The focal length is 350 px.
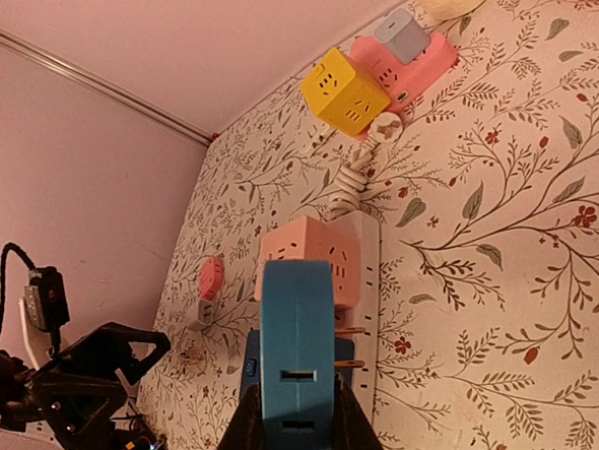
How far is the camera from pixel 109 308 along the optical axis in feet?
2.410

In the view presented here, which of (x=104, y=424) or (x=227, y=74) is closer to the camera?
(x=104, y=424)

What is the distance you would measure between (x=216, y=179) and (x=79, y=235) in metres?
0.369

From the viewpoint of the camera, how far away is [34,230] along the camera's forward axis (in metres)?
0.644

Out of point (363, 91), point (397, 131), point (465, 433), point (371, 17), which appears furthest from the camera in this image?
point (371, 17)

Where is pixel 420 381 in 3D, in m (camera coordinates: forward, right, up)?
(0.224, 0.088, -0.114)

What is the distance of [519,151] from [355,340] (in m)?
0.192

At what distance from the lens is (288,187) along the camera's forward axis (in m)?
0.478

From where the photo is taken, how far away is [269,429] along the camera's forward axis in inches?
2.94

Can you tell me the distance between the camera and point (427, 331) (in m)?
0.237

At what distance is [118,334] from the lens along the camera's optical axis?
0.964 feet

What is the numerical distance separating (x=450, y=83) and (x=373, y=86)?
0.082 m

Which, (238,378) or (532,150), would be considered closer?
(532,150)

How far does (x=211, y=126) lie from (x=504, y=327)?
880 millimetres

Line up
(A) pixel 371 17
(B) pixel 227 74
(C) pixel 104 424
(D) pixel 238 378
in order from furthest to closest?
1. (B) pixel 227 74
2. (A) pixel 371 17
3. (D) pixel 238 378
4. (C) pixel 104 424

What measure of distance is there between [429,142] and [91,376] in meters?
0.388

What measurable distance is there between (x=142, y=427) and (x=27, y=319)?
47.6 centimetres

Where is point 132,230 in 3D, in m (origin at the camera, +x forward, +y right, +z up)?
(0.807, -0.422, -0.014)

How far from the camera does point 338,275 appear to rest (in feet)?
0.842

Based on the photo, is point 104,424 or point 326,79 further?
point 326,79

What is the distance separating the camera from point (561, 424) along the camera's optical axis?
136 millimetres

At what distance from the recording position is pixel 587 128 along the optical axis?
0.595ft

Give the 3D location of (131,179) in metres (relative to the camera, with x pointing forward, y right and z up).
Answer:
(0.823, -0.436, 0.118)
